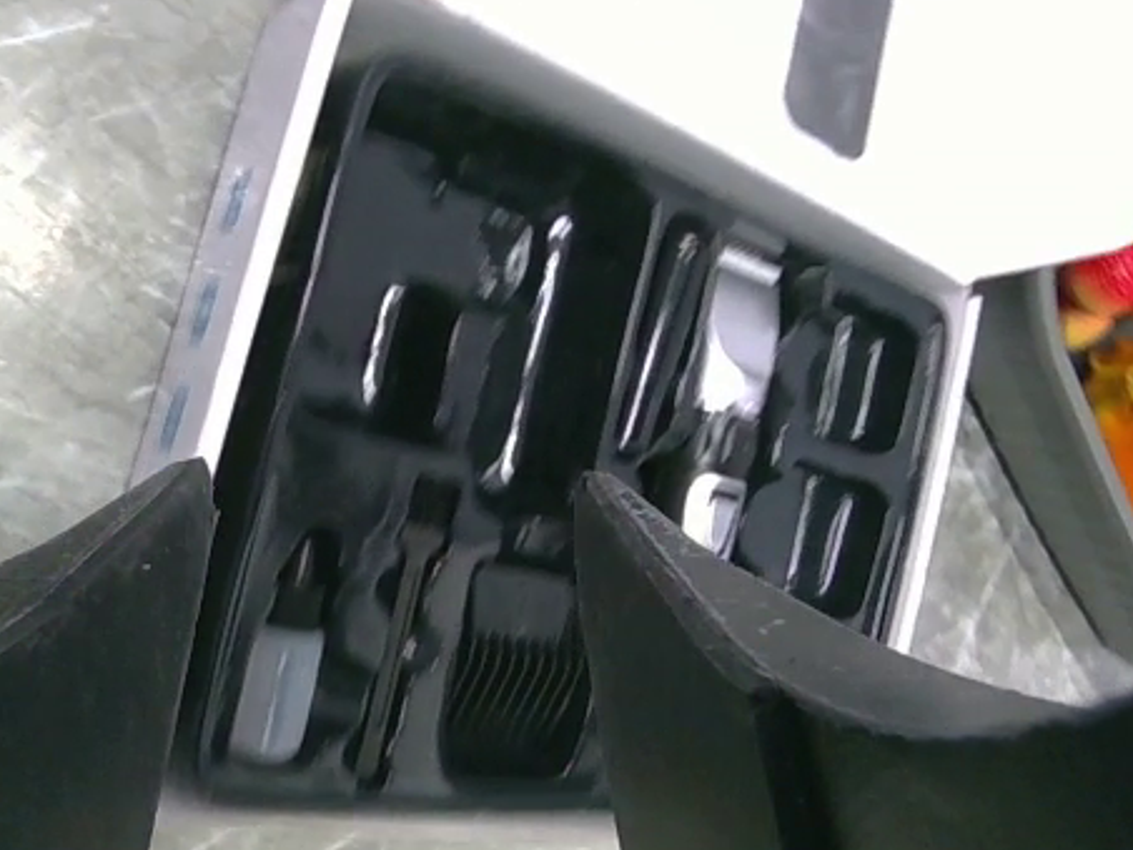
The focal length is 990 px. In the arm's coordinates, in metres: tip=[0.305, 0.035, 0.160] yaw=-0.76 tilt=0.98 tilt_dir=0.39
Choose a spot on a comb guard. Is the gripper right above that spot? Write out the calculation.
Comb guard: at (512, 670)
Spot straight below the gripper: (183, 433)
Error right in the picture ≈ 0.090 m
Error up in the picture ≈ -0.069 m
Picture right, in the arm's axes = (cos(yaw), sin(yaw)) = (cos(-0.76), sin(-0.76)) = (0.725, -0.689)
Picture up, in the arm's axes = (-sin(yaw), cos(yaw)) = (0.689, 0.725)
Move = error right · picture right + error up · picture up = 0.090 · (0.725, -0.689) + (-0.069) · (0.689, 0.725) = (0.018, -0.112) m
New position = tip + move = (0.305, 0.035) + (0.018, -0.112) = (0.323, -0.077) m
Distance to move = √(0.018² + (-0.112)²) = 0.113 m
Lined up (within 0.02 m)? 0.113 ≥ 0.02, so no
